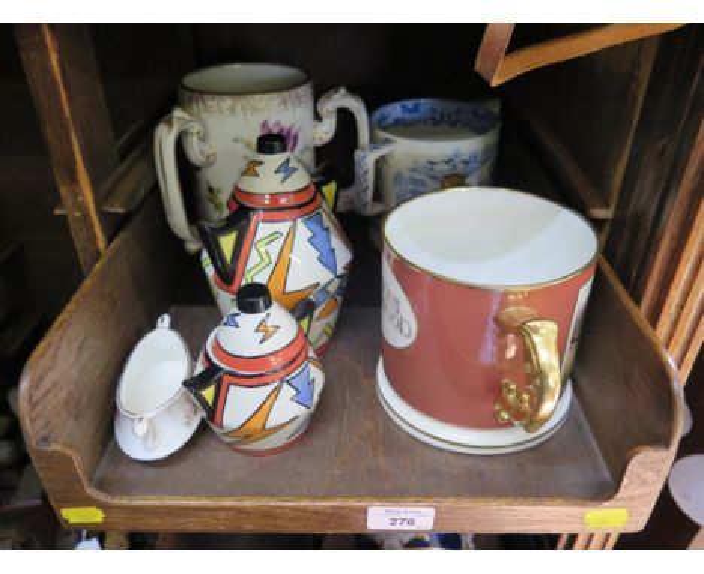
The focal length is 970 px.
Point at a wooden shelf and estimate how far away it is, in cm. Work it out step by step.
Location: (340, 430)
Edge pixels: (20, 403), (670, 453)
Size in the image = √((670 - 20)² + (453 - 403)²) = 652 px
Real size ≈ 40.5 cm
Depth = focal length × real size / size in the image = 970 × 40.5 / 652 = 60.3 cm
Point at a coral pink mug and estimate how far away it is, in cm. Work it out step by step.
Location: (483, 317)
Edge pixels: (465, 450), (498, 188)
Size in the image = √((498 - 465)² + (450 - 188)²) = 264 px
Real size ≈ 16.5 cm
Depth = focal length × real size / size in the image = 970 × 16.5 / 264 = 60.6 cm
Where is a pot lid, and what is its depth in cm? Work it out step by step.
Location: (256, 334)
Edge pixels: (208, 350), (294, 319)
Size in the image = √((294 - 208)² + (350 - 319)²) = 91 px
Real size ≈ 5.5 cm
Depth = focal length × real size / size in the image = 970 × 5.5 / 91 = 58.6 cm
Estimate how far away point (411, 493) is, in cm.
59.5
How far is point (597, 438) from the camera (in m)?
0.63
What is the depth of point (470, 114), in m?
0.82
